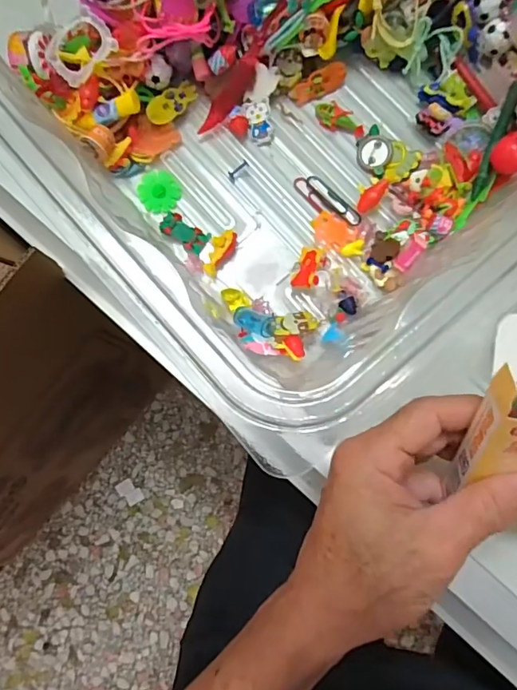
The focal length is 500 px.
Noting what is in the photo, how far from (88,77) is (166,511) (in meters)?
0.848

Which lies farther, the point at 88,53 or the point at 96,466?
the point at 96,466

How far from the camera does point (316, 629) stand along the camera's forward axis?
23.2 cm

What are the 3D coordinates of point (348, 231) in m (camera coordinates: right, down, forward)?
(0.062, -0.078, 0.346)

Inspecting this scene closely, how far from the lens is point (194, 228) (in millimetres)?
347

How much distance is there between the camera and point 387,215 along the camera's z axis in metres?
0.344

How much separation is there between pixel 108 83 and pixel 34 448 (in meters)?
0.468

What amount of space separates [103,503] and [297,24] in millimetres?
930

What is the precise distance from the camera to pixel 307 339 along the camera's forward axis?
1.103ft

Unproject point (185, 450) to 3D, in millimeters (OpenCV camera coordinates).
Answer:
(-149, 215, 1024)

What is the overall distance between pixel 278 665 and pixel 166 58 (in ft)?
1.212

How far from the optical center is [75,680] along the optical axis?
0.962m

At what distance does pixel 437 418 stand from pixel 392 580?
0.251 ft

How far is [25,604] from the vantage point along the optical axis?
98.5cm

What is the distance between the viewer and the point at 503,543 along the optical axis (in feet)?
1.067

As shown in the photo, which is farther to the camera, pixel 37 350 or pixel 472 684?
pixel 37 350

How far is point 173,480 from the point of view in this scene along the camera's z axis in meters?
1.016

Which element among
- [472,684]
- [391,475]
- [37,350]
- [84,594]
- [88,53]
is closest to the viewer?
[391,475]

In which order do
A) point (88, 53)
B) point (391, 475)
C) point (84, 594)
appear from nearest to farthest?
1. point (391, 475)
2. point (88, 53)
3. point (84, 594)

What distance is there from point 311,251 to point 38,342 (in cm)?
31.9

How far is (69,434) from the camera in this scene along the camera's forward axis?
2.376 ft

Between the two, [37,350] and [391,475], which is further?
[37,350]

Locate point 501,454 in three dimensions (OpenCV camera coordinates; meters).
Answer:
(0.110, 0.049, 0.227)
